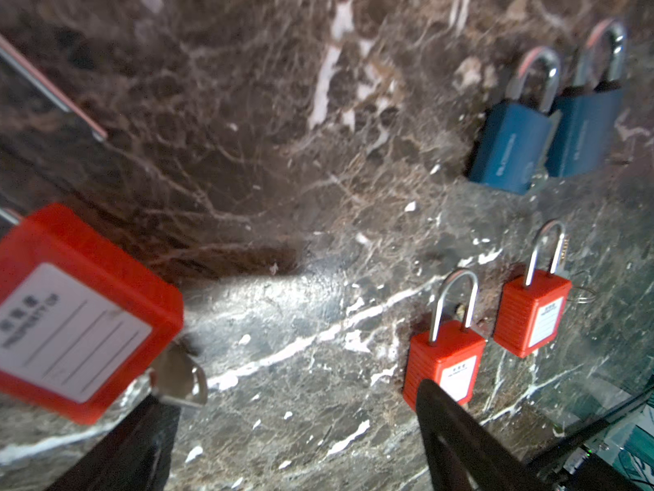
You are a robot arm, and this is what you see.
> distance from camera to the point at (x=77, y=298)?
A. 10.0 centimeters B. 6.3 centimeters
B
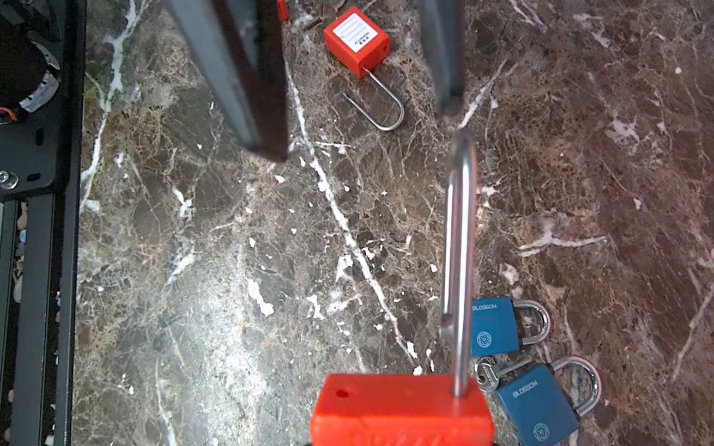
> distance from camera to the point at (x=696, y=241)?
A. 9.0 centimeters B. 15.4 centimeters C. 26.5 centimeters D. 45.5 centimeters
C
